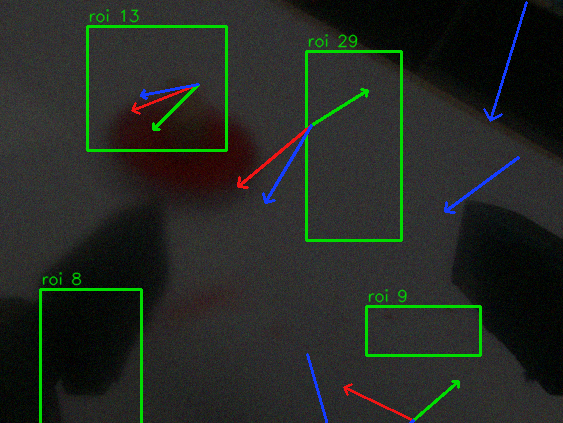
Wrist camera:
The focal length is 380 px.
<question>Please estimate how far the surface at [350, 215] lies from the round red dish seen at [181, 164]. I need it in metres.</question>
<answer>About 0.102 metres apart.</answer>
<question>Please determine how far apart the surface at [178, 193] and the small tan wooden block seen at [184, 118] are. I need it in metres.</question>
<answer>Approximately 0.034 metres.</answer>
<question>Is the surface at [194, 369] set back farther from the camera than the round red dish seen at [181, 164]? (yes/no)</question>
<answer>No.</answer>
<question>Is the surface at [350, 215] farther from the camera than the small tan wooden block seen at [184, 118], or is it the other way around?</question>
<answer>The surface at [350, 215], by depth.</answer>
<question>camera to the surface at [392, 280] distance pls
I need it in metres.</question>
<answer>Roughly 0.201 metres.</answer>
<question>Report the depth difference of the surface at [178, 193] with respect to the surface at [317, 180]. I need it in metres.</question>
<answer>About -0.063 metres.</answer>
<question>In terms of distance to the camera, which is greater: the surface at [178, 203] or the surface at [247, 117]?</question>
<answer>Farther: the surface at [247, 117]</answer>
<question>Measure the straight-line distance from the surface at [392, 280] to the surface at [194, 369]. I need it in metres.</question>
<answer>Somewhere around 0.112 metres.</answer>
